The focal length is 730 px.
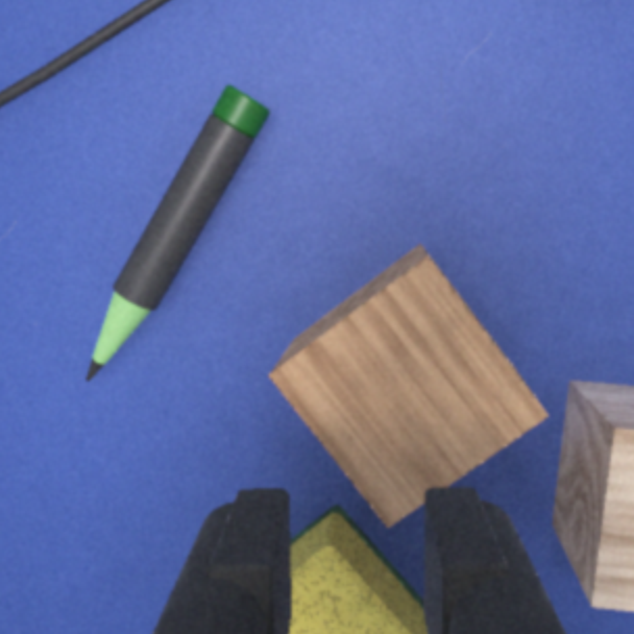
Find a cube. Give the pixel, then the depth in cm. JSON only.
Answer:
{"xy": [405, 386], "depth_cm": 20.1}

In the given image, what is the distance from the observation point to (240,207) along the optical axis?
254mm

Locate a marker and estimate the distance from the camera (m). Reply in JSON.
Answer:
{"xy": [180, 217], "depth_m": 0.239}

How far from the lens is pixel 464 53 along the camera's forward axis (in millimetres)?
237

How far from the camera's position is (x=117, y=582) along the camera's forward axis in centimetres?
28.2

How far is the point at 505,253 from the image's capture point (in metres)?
0.246

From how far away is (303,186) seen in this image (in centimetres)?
25.0

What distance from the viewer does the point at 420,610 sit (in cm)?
26.0

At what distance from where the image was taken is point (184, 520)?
10.83 inches
